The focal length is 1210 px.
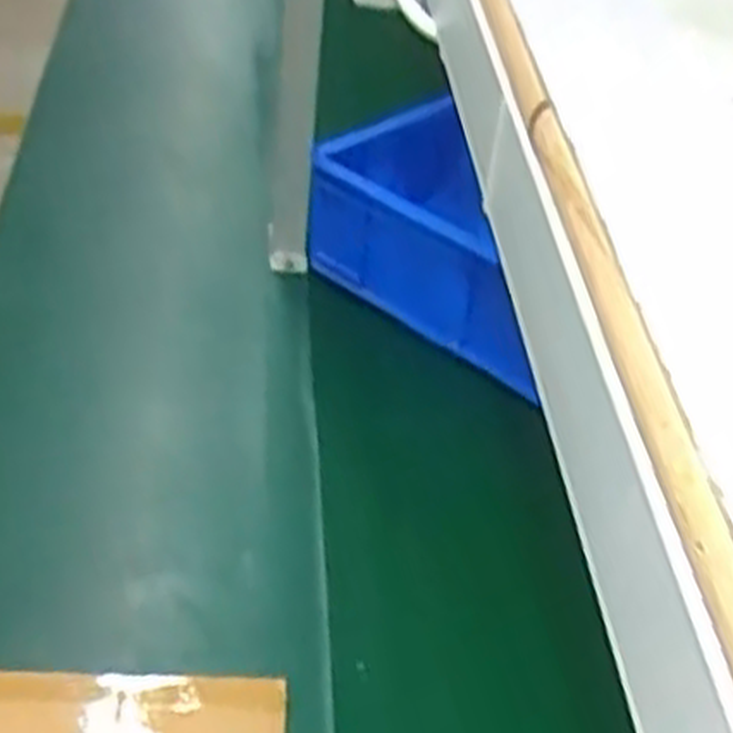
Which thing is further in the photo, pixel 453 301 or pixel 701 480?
pixel 453 301

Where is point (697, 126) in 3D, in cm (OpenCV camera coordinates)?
(11.2, -8.1, 40.4)

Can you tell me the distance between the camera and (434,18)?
1.687 feet

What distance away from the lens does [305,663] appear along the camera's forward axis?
88.1 cm

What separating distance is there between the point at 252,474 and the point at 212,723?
30.1cm

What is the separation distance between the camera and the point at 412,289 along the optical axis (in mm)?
1214

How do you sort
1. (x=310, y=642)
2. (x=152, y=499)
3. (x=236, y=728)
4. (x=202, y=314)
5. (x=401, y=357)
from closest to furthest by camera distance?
(x=236, y=728), (x=310, y=642), (x=152, y=499), (x=401, y=357), (x=202, y=314)

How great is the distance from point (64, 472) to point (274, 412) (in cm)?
18.5

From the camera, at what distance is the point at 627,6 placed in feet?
1.328

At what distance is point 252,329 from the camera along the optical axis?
1.226m

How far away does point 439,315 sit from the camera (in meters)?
1.207

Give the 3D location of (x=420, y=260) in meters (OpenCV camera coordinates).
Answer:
(0.053, -0.104, 1.187)

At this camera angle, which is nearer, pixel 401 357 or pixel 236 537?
pixel 236 537

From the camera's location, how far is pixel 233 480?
0.997m

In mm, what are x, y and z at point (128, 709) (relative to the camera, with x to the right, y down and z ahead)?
(-139, 201, 716)

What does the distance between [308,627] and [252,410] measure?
0.235 m

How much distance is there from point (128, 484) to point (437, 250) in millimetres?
373

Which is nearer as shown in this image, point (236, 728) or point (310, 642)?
point (236, 728)

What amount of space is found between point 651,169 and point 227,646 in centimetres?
58.4

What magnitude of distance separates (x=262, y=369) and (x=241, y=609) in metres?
0.288

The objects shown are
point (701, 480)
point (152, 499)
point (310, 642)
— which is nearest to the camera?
point (701, 480)

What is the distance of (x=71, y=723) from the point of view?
0.704 m

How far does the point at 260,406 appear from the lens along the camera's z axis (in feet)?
3.475
